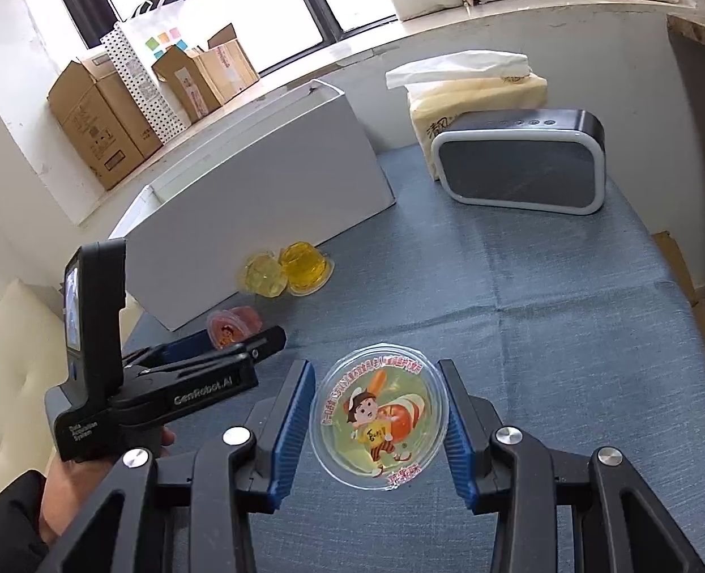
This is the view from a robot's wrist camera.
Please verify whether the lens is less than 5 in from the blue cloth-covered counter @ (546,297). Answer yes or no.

No

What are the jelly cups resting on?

a table with a blue cloth

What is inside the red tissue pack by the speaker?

The tissue pack by the speaker is yellowish, not red, and holds white tissues.

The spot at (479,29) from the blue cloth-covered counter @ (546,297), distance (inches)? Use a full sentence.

The spot at (479,29) and the blue cloth-covered counter @ (546,297) are 15.0 in apart.

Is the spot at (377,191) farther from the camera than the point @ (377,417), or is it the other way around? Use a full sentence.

Checking the spot at (377,191) against the point @ (377,417), the farther from the camera turns out to be the spot at (377,191).

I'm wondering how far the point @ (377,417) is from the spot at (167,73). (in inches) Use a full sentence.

The real-world distance between the spot at (167,73) and the point @ (377,417) is approximately 37.5 in.

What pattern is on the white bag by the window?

small black dots

